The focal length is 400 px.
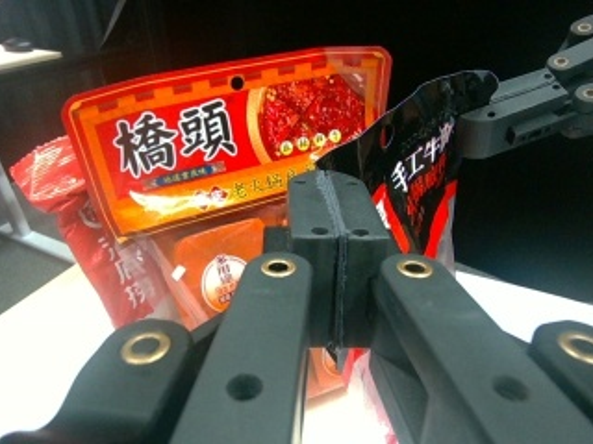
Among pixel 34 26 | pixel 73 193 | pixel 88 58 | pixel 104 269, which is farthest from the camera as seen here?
pixel 34 26

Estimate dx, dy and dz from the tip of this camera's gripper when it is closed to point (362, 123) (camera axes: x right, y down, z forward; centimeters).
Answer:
(3.9, -6.1, 15.8)

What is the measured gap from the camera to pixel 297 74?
23.7cm

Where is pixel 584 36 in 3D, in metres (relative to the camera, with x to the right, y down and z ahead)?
(0.124, -0.080, 0.171)

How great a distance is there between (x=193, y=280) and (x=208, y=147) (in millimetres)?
80

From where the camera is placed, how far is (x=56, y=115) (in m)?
2.14

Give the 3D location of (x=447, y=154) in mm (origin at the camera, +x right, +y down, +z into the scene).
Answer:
(62, -28, 166)

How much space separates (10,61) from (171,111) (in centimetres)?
117.7

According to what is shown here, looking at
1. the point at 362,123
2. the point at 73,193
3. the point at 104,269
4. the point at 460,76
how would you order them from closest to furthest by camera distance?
the point at 460,76
the point at 73,193
the point at 104,269
the point at 362,123

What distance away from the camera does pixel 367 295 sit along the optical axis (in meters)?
0.09

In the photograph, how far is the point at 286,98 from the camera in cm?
24.2

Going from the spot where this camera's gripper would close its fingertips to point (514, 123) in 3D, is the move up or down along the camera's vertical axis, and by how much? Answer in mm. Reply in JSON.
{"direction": "up", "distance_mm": 35}

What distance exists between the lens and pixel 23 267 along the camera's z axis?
1.51 metres

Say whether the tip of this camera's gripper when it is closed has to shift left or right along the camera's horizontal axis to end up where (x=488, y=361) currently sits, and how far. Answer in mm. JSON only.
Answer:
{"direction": "right", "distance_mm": 21}

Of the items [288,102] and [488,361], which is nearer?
[488,361]

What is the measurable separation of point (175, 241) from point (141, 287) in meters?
0.05

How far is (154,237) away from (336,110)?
13.6cm

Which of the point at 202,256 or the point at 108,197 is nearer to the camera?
the point at 108,197

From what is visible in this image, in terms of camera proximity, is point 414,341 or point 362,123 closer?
point 414,341

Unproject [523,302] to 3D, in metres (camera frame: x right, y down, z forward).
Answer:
(0.222, 0.079, 0.392)

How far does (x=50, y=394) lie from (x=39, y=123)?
2.19 meters

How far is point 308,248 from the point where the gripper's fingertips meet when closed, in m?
0.02

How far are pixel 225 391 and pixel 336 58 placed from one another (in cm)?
22.4

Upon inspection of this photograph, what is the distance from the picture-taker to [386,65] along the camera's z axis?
0.24m

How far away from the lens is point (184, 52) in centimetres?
127.6

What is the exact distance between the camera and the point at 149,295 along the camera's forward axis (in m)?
0.27

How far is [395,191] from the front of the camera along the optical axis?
0.15 metres
